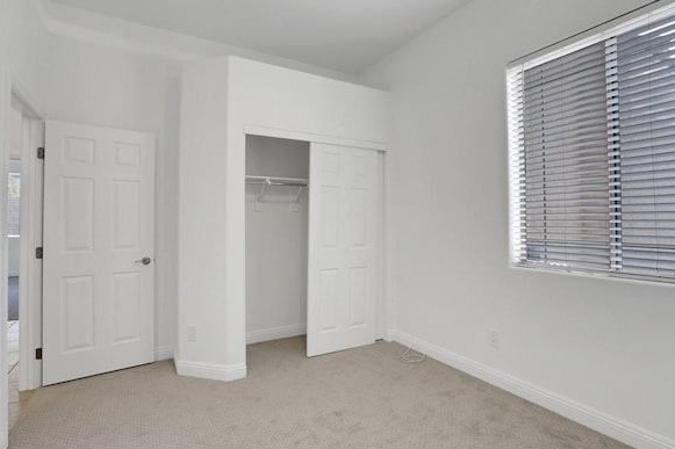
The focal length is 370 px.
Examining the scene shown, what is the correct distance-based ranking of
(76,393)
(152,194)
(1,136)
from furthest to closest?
1. (152,194)
2. (76,393)
3. (1,136)

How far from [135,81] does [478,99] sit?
113 inches

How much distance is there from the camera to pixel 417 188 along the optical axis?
3457mm

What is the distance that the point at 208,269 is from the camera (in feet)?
9.72

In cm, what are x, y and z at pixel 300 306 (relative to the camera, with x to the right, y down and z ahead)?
(-40, 90, 406)

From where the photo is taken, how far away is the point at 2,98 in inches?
80.1

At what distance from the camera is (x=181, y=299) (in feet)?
9.90

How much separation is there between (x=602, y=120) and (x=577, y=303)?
109 cm

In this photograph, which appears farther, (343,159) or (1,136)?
(343,159)

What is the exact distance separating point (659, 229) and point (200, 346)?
10.2ft

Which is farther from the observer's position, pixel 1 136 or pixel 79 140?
pixel 79 140

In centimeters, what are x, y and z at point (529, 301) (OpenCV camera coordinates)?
(131, 52, 251)

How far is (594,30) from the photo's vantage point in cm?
212

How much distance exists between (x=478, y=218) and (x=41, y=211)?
3.31 m

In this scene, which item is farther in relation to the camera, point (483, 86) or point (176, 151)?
point (176, 151)

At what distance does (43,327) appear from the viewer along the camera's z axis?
9.23 ft

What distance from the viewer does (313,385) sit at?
8.99ft

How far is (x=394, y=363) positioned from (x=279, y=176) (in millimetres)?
2138

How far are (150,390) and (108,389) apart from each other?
310 mm

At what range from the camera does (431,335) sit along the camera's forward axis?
3.30 metres

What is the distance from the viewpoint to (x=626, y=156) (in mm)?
2022

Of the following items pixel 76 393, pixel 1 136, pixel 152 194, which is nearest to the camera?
pixel 1 136

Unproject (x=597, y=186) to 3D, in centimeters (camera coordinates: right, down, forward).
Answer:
(153, -22, 216)
